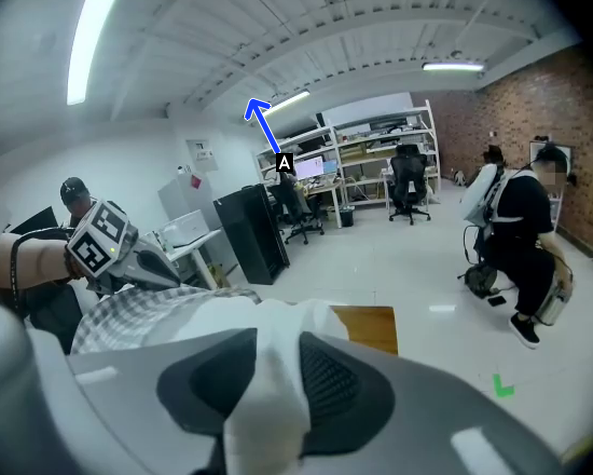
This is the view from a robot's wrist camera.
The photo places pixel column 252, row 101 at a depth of 2.72 m.
